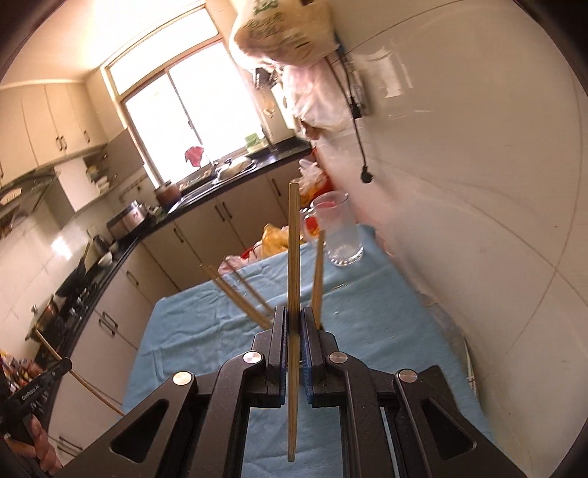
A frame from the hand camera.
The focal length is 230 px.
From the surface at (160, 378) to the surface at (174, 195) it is 169.3 centimetres.
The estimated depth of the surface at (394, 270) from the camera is 43.2 centimetres.
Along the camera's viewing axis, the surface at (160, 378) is 40.6 centimetres out.
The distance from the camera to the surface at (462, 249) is 32.8 centimetres.
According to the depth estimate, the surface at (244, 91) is 154.8 centimetres from the camera.
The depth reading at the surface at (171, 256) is 161.0 centimetres.
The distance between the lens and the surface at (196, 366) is 41.1 centimetres.
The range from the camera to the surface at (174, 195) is 172.9 centimetres.
